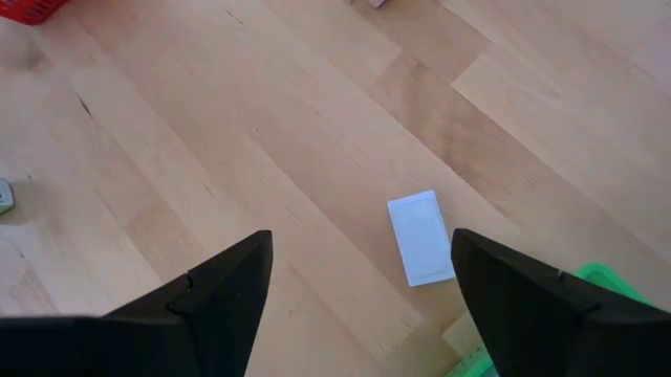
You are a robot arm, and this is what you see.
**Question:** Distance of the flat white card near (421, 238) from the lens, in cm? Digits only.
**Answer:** 23.9

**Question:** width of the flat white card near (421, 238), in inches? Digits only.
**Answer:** 1.4

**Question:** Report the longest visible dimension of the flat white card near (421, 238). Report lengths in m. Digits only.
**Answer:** 0.062

